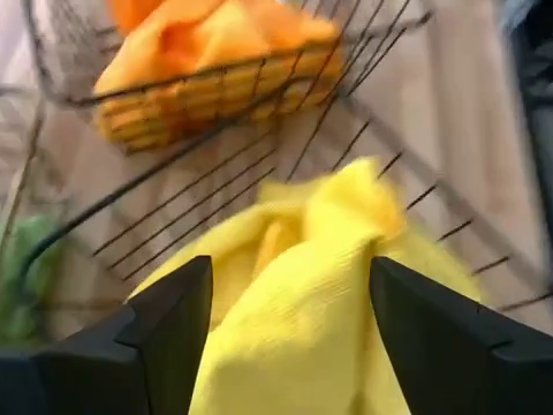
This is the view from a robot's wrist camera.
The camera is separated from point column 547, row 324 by 33.4 cm.
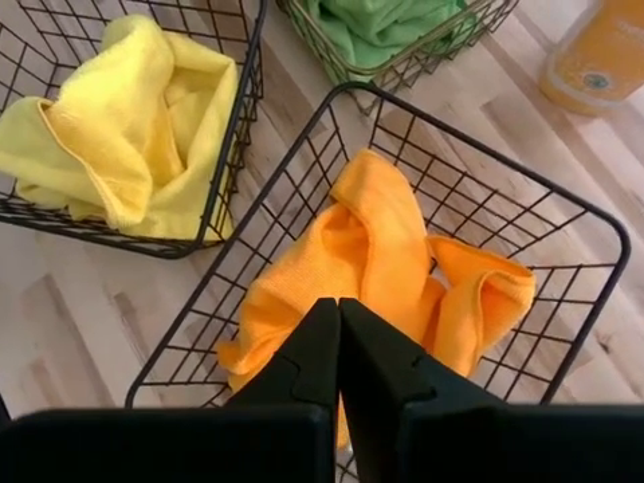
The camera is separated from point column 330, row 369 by 7.0 cm.
